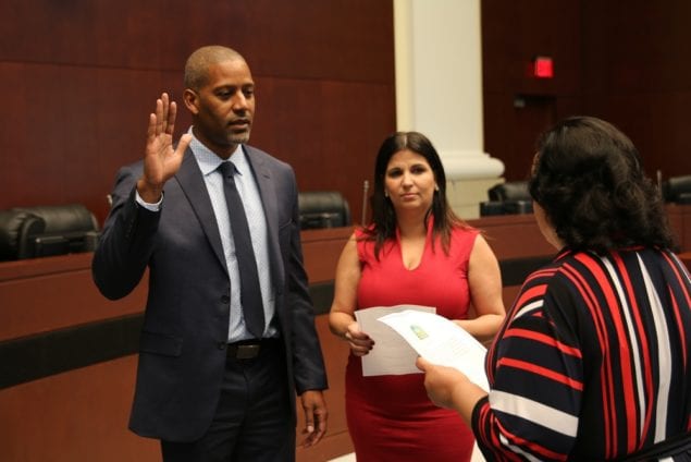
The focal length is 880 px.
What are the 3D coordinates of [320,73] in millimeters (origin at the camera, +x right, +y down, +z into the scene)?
(-215, -1350, 7566)

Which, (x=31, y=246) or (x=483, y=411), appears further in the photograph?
(x=31, y=246)

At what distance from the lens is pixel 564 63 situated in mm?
10148

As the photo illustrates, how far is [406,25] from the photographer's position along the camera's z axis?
7.55 meters

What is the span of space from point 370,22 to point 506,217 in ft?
10.6

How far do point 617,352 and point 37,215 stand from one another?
3091mm

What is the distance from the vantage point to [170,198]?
6.61 feet

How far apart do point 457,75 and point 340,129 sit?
114cm

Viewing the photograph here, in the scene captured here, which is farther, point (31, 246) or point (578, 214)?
point (31, 246)

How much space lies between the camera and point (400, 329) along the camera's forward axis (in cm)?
172

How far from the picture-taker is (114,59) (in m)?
6.25

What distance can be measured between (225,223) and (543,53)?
8436 millimetres

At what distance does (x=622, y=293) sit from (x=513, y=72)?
8.52 m

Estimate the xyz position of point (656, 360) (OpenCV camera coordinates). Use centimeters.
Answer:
(47, 20, 134)

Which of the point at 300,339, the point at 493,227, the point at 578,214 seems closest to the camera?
the point at 578,214

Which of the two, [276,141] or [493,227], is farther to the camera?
[276,141]

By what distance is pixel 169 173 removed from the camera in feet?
5.89

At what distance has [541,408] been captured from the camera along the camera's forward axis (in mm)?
1292

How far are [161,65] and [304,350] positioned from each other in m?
4.73

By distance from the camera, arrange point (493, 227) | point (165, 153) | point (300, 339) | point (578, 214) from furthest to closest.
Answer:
point (493, 227)
point (300, 339)
point (165, 153)
point (578, 214)

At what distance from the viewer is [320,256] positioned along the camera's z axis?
4078 millimetres

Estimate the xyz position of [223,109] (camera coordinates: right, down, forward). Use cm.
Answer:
(-28, -28, 206)

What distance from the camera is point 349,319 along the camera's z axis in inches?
97.8
